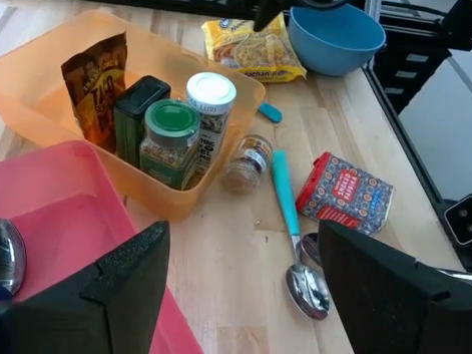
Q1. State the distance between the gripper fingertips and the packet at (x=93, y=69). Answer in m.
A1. 0.243m

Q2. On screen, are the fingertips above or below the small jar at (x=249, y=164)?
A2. Below

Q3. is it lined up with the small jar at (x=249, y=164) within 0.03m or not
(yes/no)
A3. No

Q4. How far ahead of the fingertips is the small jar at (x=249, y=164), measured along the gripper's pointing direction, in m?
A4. 0.225m

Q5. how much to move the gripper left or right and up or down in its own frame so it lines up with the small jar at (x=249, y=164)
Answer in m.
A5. Right 0.024m and down 0.049m

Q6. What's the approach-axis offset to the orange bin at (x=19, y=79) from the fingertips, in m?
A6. 0.285m

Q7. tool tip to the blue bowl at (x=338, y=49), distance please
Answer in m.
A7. 0.428m

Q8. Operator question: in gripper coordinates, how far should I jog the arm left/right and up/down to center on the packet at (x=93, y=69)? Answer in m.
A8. Left 0.119m and up 0.046m

